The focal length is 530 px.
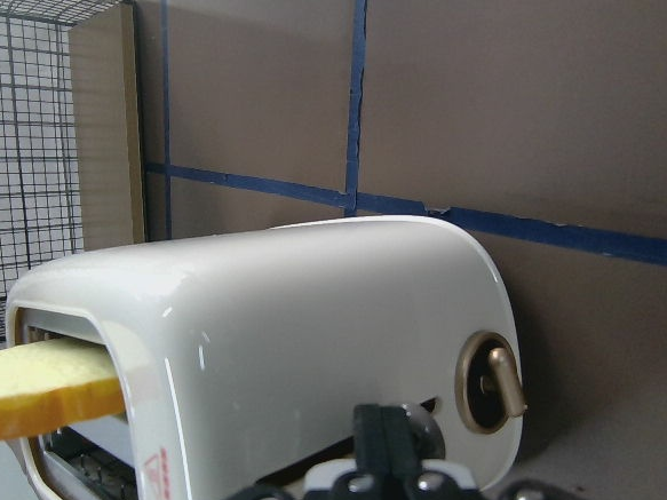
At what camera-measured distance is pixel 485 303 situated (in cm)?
22.1

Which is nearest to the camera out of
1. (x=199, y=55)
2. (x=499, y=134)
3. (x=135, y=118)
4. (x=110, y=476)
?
(x=110, y=476)

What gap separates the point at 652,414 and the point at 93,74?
560 mm

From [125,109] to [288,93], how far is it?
0.23 m

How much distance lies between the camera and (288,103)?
0.35m

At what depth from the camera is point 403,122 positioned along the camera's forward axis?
0.918ft

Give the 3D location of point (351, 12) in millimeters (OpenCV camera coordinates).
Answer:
(10, -134, 298)

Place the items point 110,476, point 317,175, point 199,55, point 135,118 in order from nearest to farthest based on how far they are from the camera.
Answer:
point 110,476
point 317,175
point 199,55
point 135,118

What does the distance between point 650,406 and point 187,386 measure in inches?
6.88

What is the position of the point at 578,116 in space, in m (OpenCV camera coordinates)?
(0.099, -0.054, 0.213)

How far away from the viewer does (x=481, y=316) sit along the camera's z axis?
0.710 feet

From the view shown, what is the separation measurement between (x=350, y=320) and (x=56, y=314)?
0.13 metres

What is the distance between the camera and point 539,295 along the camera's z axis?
234 mm

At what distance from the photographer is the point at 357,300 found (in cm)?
18.1

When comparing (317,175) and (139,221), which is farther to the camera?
(139,221)

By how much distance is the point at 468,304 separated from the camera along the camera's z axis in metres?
0.21

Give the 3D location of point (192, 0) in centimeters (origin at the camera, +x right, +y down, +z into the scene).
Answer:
(-11.2, -19.8, 42.3)

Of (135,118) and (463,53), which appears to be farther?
(135,118)

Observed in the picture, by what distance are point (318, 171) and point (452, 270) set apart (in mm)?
143

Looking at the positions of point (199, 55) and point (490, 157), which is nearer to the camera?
point (490, 157)

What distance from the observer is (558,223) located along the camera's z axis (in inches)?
8.83

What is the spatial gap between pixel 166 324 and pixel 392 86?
0.19 meters

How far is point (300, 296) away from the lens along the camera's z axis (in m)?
0.17
